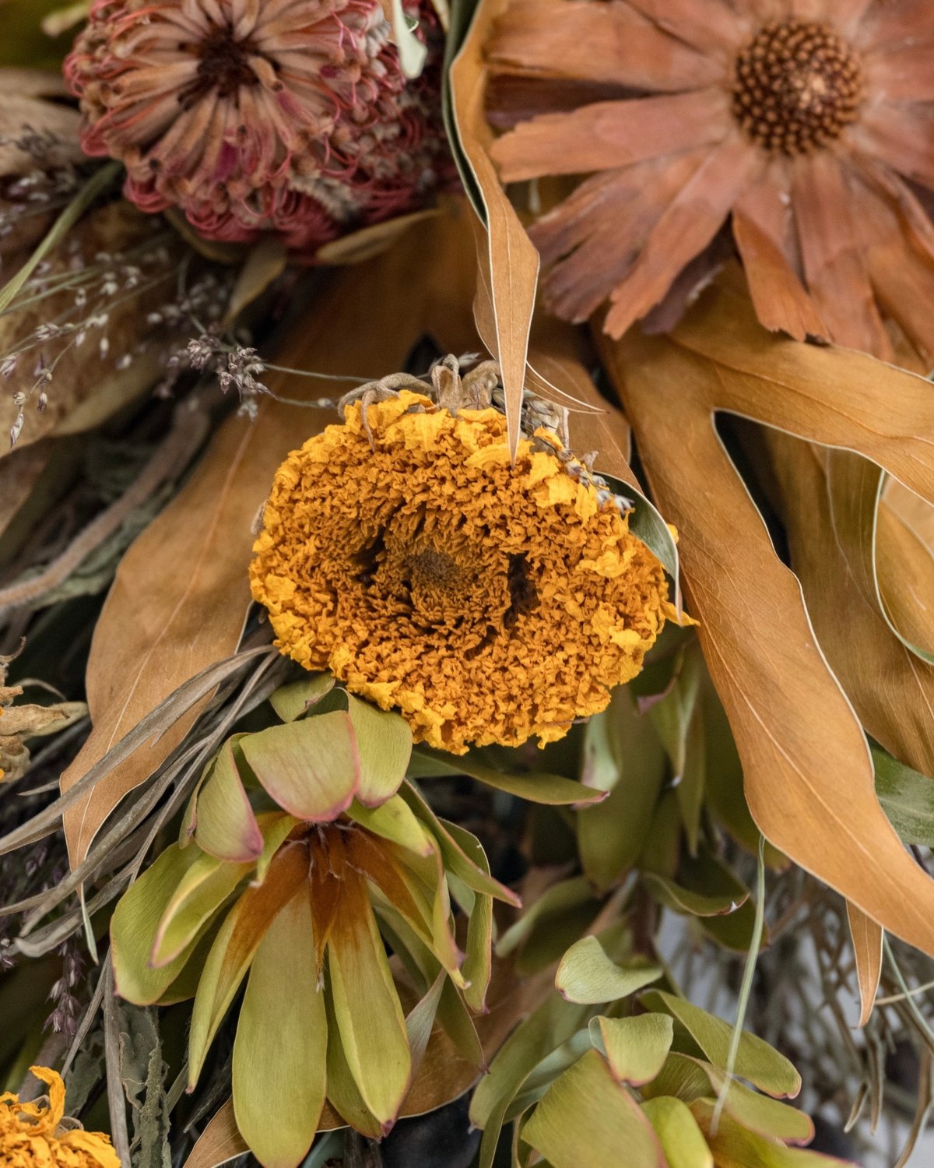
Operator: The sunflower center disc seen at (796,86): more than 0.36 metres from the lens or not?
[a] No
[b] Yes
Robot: a
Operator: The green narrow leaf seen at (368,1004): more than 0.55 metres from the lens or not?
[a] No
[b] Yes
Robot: a
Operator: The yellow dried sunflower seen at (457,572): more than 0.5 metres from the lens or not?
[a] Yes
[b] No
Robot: b
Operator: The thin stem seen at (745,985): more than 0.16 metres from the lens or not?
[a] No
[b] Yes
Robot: b
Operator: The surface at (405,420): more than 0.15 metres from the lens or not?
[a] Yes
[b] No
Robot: a
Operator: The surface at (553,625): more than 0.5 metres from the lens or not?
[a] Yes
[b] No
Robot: b
